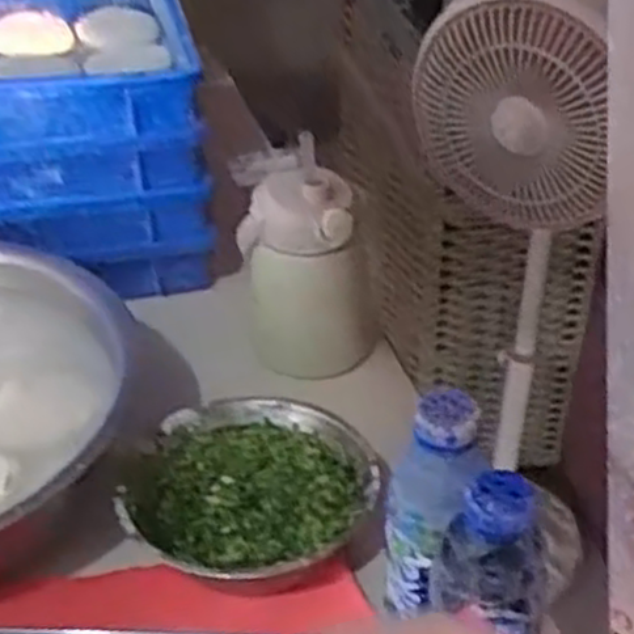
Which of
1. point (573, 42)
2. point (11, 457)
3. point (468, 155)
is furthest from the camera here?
point (468, 155)

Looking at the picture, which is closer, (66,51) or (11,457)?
(11,457)

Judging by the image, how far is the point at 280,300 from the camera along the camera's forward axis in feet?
3.055

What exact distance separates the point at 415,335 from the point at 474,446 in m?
1.044

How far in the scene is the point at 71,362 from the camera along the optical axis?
0.828 m

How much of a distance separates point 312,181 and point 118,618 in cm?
38.7

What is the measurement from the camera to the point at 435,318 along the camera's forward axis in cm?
159.9

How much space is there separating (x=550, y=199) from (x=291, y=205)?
1.040 ft

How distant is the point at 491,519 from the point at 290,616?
0.267 meters

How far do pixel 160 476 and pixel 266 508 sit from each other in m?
0.088

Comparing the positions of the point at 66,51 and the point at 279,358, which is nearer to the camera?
the point at 279,358

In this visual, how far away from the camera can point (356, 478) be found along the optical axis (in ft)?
2.490

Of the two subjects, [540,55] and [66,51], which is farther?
[66,51]

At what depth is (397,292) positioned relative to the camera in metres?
1.603

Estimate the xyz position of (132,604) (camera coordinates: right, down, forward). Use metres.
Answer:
(-0.137, 0.215, 0.739)

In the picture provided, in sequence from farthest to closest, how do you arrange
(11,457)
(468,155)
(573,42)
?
(468,155) → (573,42) → (11,457)

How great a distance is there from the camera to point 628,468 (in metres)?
0.491

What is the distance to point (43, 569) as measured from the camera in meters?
0.759

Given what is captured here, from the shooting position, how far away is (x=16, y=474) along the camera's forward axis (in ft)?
2.409

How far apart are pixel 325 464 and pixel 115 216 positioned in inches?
13.50

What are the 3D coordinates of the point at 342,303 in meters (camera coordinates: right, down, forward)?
(0.025, -0.011, 0.924)

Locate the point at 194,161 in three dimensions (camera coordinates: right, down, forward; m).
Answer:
(-0.108, -0.138, 0.967)

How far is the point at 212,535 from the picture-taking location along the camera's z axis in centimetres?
72.9
